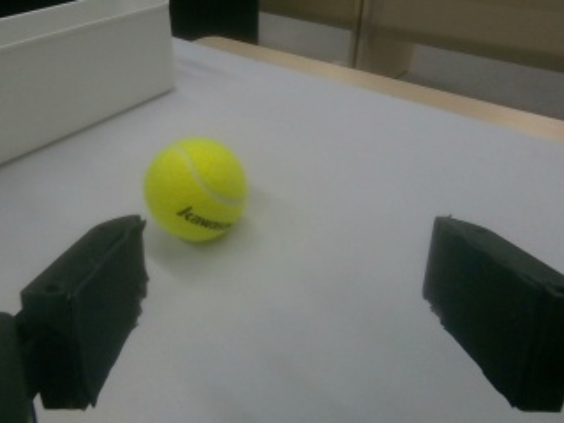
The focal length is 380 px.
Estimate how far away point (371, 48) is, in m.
1.74
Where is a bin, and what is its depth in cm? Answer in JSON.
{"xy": [29, 80], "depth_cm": 32.9}
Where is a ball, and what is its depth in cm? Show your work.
Position in the image: (196, 187)
Opposite edges: (159, 225), (232, 152)
Size in the image = √((232 − 159)² + (225 − 152)²) = 103 px
Physical size ≈ 6.3 cm
Depth = focal length × physical size / size in the image = 380 × 6.3 / 103 = 23.2 cm
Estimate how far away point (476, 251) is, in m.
0.08
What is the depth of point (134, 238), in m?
0.09
